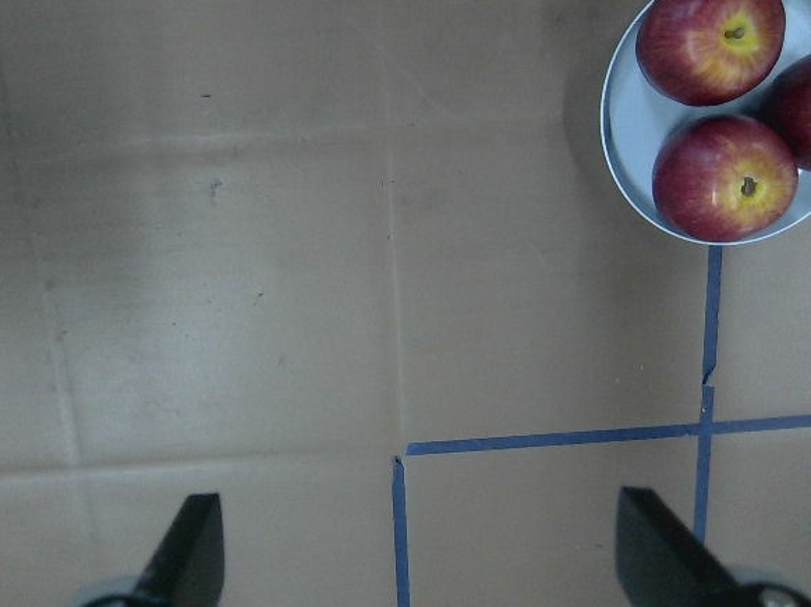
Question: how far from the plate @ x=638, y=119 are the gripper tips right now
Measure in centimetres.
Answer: 36.3 cm

